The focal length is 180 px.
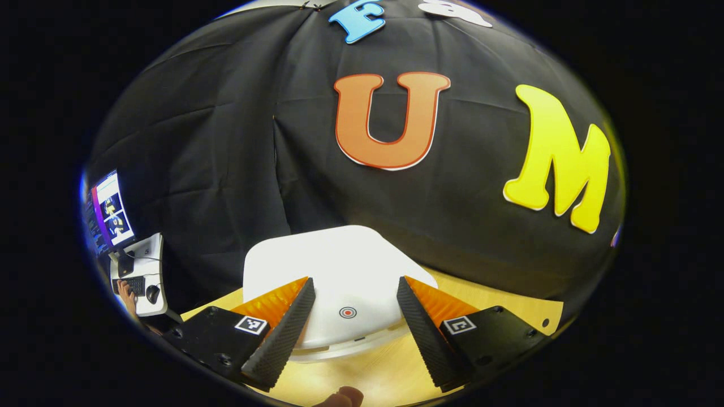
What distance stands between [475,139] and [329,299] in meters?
0.379

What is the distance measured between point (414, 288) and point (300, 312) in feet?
0.288

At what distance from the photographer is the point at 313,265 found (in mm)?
181

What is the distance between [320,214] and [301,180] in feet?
0.519

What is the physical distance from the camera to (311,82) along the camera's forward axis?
422mm

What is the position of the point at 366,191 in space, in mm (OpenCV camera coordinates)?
(17, -51, 469)

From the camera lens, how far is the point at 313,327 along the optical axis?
11.2 cm

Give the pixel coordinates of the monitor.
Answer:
[110, 206]

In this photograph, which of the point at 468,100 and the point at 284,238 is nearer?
the point at 284,238

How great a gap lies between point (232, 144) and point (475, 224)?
792 mm

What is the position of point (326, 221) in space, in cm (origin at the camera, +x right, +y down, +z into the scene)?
(-12.5, 5.5, 64.7)

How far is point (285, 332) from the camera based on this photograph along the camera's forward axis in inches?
2.81

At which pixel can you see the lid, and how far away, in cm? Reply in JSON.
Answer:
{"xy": [340, 266], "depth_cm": 18.1}

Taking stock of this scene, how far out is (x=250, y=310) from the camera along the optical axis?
0.261 feet

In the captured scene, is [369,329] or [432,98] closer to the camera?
[369,329]

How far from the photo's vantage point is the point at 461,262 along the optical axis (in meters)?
0.409

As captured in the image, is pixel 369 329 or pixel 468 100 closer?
pixel 369 329

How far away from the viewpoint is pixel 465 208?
1.121ft

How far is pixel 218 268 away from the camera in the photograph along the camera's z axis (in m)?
0.649
